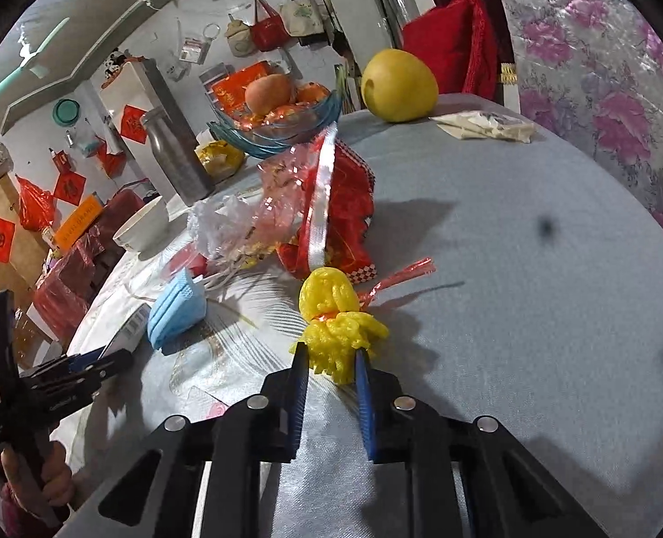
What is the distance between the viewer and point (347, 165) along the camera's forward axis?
7.70 inches

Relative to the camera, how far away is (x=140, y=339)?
217mm

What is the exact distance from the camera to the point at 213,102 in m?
1.879

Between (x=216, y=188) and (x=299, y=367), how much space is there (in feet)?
1.539

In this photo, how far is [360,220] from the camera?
0.646 feet

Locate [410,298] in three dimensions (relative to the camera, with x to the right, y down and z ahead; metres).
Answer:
(0.045, 0.017, 0.152)

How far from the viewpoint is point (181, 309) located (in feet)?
0.597

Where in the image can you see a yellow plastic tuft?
[335, 322]

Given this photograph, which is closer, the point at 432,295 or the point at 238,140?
the point at 432,295

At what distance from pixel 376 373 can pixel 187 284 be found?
15.5 centimetres

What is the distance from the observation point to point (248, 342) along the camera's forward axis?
0.170 metres

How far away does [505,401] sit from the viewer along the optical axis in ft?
0.303

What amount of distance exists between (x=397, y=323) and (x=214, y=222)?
0.158 meters

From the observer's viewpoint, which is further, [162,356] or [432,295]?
[162,356]

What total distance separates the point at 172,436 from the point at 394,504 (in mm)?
88

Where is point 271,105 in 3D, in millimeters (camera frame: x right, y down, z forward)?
(-99, -272, 387)

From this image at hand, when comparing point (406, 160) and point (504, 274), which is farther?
point (406, 160)

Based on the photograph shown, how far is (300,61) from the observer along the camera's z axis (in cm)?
179.0
